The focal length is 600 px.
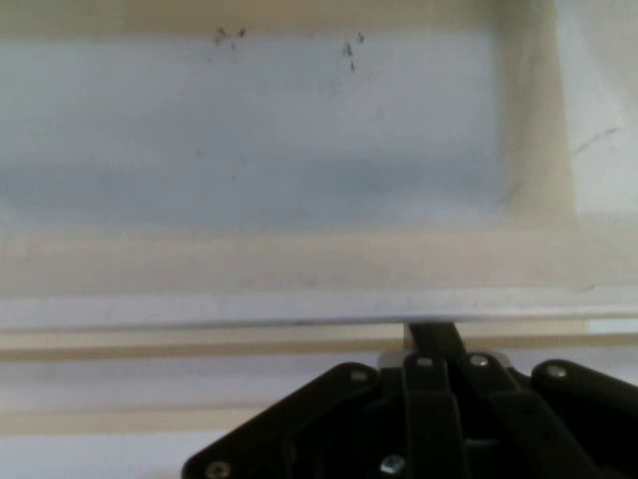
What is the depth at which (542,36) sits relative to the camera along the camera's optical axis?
34.7 cm

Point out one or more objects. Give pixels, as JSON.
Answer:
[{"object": "door glass", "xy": [249, 131]}, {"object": "pale handle bar", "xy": [249, 309]}]

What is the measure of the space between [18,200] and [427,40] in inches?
9.51

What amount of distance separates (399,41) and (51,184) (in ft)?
0.685

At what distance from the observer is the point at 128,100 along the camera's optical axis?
0.339 meters

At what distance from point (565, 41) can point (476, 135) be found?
0.079 metres

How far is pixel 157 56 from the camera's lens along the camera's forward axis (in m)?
0.349

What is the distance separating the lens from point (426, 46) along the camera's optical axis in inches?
13.80

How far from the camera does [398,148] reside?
0.327m

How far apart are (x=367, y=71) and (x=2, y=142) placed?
20.4cm

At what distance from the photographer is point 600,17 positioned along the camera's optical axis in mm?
348

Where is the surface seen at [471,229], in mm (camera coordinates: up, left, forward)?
(5, -78, 310)

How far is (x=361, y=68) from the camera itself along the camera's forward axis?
0.345 m

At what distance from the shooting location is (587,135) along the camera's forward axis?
1.073ft

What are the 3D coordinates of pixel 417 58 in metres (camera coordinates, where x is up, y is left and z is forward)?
(0.104, -0.056, 0.348)
